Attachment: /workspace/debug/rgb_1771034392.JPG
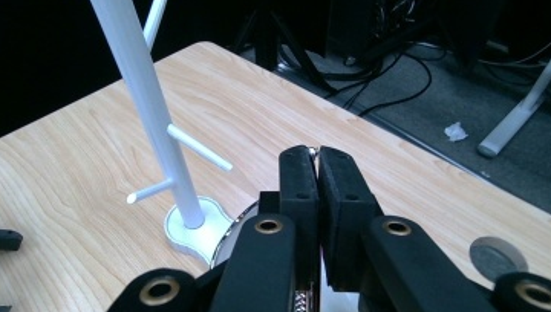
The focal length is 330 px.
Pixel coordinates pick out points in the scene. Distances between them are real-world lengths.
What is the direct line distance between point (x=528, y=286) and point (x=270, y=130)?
38.9 centimetres

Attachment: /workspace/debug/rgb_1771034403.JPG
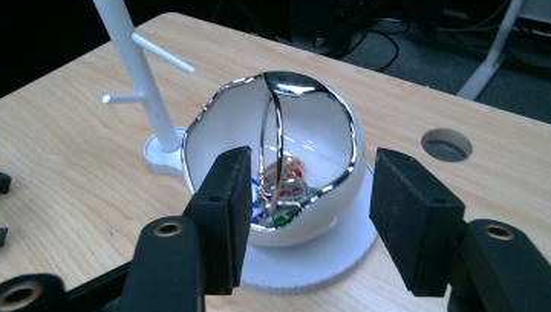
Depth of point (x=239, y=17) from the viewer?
156.2 centimetres

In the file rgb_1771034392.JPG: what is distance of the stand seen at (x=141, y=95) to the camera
21.6 centimetres

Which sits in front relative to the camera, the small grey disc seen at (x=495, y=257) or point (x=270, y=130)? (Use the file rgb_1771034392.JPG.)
the small grey disc seen at (x=495, y=257)

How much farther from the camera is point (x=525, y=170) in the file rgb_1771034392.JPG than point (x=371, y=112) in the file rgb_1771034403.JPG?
81.3 centimetres

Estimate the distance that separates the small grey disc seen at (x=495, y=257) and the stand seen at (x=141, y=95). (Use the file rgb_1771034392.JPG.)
34.7 centimetres

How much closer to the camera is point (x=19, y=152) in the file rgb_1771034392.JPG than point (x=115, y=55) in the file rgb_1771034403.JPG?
10.9 centimetres

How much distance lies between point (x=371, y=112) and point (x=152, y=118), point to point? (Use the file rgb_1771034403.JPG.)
23.9 centimetres

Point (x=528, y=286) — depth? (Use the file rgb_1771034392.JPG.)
5.4 centimetres

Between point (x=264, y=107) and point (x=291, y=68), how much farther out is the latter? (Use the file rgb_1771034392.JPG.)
119.1 centimetres

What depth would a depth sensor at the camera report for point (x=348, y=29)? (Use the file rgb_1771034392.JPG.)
157.4 centimetres

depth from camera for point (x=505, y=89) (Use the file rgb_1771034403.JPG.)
139.7 centimetres

